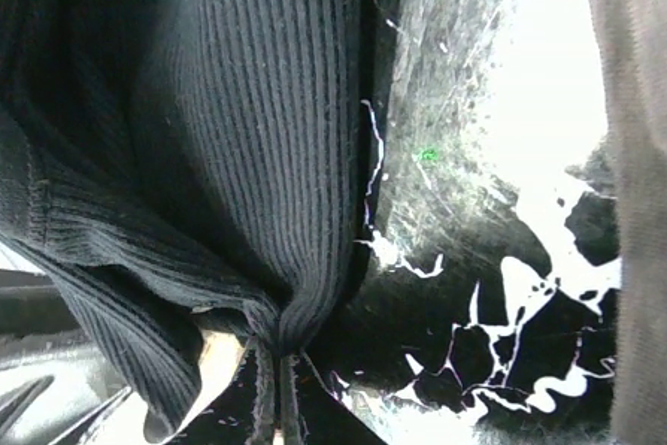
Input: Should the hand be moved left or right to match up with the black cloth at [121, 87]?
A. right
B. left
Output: B. left
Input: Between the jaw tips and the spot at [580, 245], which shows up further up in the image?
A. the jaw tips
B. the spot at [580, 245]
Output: B. the spot at [580, 245]
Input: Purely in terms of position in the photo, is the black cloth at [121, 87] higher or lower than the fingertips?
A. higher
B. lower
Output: A. higher
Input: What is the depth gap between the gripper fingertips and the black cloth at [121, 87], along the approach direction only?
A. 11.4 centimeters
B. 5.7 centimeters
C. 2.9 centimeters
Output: C. 2.9 centimeters
